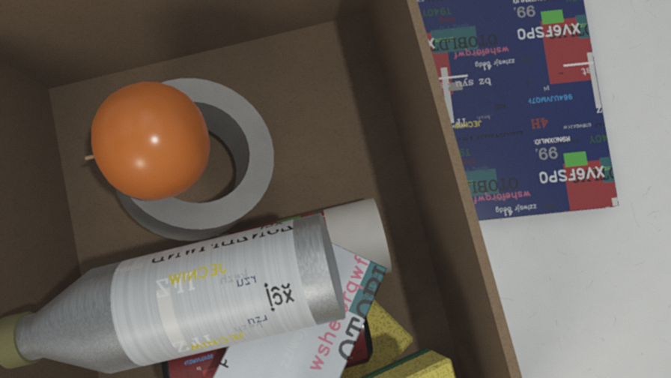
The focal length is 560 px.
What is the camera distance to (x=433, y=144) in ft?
1.124

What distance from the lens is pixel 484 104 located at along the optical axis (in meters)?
0.470

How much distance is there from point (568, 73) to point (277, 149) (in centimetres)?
25.6

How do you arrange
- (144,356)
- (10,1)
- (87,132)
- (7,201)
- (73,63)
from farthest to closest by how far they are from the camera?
(87,132) → (73,63) → (7,201) → (10,1) → (144,356)

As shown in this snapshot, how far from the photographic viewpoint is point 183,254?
303mm

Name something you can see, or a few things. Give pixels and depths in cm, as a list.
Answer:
- bottle [185,301]: 28.7 cm

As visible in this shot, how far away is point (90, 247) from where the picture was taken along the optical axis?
18.54 inches

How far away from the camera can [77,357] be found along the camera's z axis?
298 mm

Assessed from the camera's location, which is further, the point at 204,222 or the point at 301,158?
the point at 301,158

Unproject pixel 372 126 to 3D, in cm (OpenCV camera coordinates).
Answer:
(3.2, -5.4, 48.0)

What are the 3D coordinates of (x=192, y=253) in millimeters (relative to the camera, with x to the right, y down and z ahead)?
(-77, 35, 302)

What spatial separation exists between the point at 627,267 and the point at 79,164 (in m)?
0.473

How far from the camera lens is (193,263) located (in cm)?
29.5

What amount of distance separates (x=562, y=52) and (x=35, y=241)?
448 mm

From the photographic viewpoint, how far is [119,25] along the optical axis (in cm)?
41.4

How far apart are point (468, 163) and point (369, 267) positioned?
0.529 ft

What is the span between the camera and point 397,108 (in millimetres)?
448

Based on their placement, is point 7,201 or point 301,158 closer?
point 7,201
